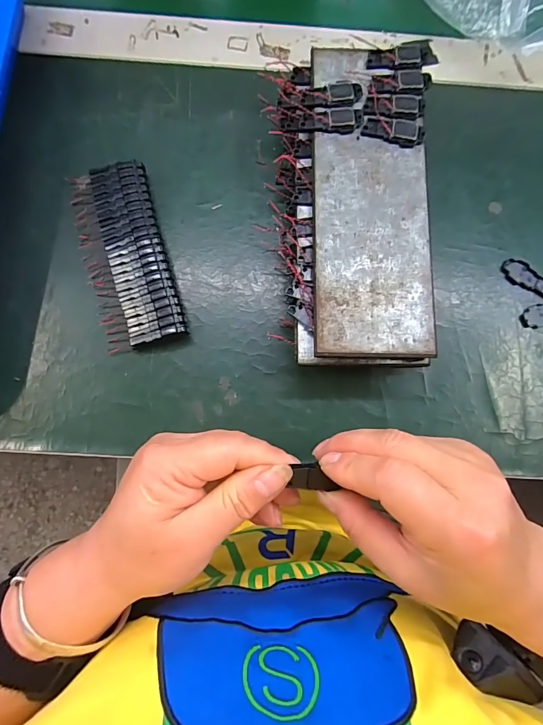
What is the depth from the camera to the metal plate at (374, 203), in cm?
23.8
